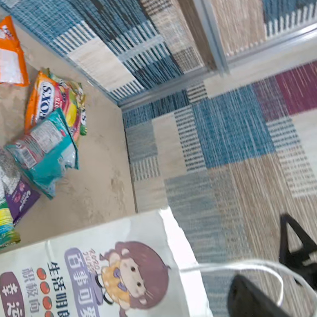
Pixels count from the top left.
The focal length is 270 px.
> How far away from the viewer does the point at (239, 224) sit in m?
roughly 0.865 m
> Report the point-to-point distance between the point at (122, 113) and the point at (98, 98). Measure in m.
roughly 0.197 m
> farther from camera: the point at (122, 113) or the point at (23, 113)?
the point at (122, 113)
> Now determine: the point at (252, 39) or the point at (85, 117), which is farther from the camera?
the point at (252, 39)
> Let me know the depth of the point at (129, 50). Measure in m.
roughly 0.806 m
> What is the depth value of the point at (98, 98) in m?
roughly 0.866 m
